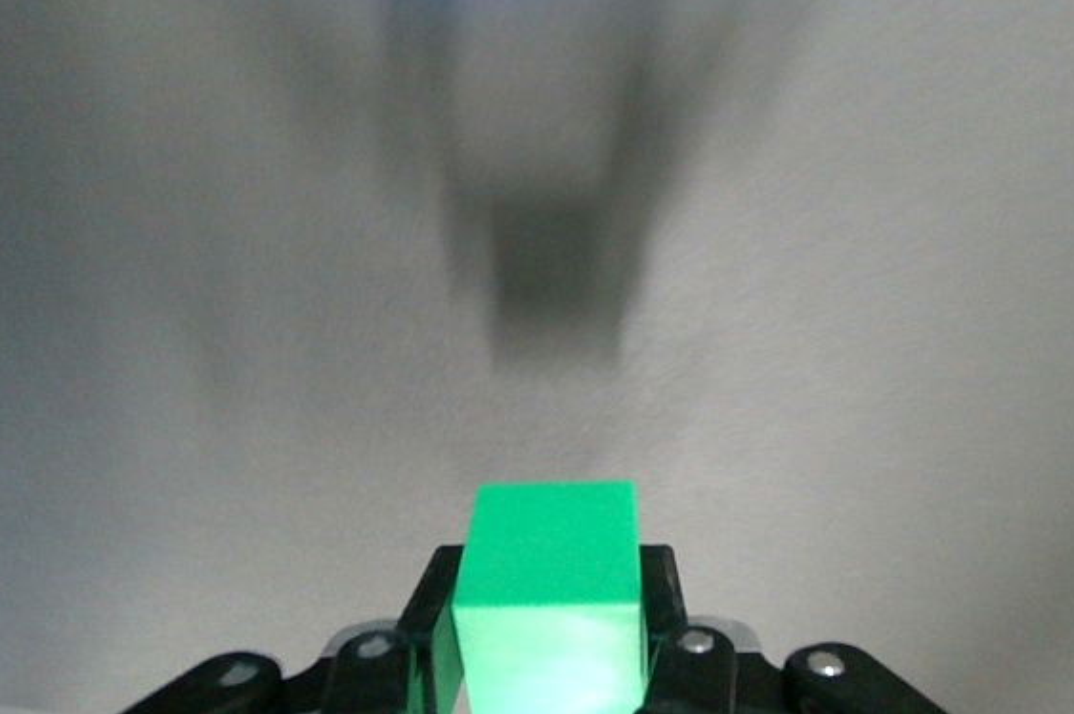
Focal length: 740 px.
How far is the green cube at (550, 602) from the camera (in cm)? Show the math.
Actual span ≈ 3.4 cm
Edges: (453, 607), (640, 599)
Span in pixels = sqrt((640 - 453)^2 + (607 - 599)^2) = 187 px
Distance = focal length * actual span / span in pixels = 740 * 3.4 / 187 = 13.5 cm
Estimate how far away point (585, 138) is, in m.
0.173
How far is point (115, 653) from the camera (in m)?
0.298
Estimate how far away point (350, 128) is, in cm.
17.4
